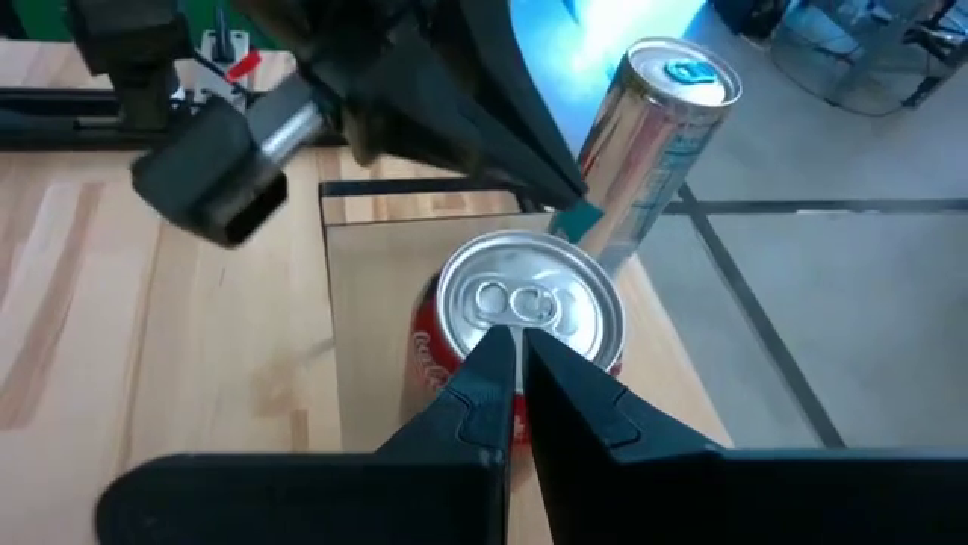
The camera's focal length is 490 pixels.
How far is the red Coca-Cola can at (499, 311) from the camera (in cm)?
14.4
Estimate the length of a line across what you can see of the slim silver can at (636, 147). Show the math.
Real size ≈ 5.1 cm
Edges: (594, 120), (684, 178)
Apparent size = √((684 - 594)² + (178 - 120)²) = 107 px
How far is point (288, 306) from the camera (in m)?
0.42
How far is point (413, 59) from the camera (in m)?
0.14
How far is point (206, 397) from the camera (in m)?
0.37
